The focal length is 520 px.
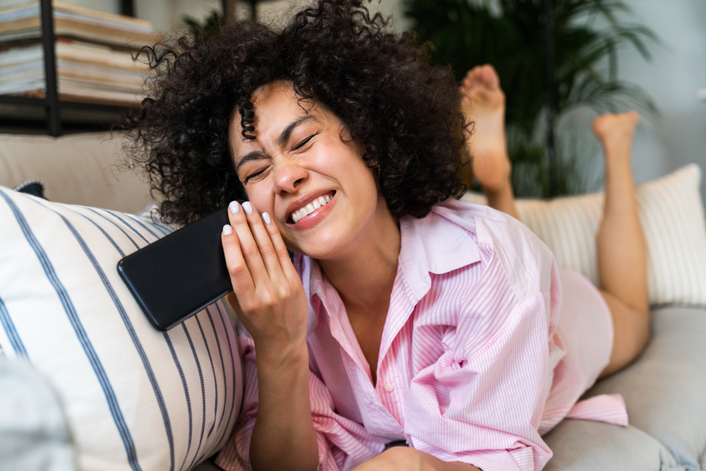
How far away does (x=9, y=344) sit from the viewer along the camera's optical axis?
489 millimetres

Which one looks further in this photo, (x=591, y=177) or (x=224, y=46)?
(x=591, y=177)

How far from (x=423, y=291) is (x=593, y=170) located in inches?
97.8

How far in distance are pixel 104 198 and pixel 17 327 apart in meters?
0.62

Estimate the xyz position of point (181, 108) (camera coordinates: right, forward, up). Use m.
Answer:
(-0.29, 0.88, 0.21)

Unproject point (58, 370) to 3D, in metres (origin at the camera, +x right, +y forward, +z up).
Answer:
(-0.28, 0.49, -0.13)

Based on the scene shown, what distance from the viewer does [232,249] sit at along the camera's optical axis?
26.2 inches

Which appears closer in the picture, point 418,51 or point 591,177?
point 418,51

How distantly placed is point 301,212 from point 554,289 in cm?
50

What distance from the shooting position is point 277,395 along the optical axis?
2.54 feet

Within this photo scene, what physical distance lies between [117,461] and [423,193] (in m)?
0.65

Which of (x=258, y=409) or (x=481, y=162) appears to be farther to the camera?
(x=481, y=162)

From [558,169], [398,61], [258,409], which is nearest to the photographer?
[258,409]

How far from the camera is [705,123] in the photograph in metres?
2.66

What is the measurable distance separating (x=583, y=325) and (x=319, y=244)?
76 cm

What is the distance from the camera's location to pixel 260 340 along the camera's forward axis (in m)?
0.73

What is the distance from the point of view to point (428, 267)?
0.86 meters

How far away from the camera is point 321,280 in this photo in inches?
37.3

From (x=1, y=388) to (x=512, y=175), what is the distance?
2.65 meters

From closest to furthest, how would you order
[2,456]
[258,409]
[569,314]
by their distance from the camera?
[2,456] < [258,409] < [569,314]

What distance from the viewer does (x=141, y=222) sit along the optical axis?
766mm

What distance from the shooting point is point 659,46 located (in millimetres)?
2707

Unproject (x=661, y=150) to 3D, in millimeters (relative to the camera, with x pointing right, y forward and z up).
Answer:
(1649, 2787, 457)
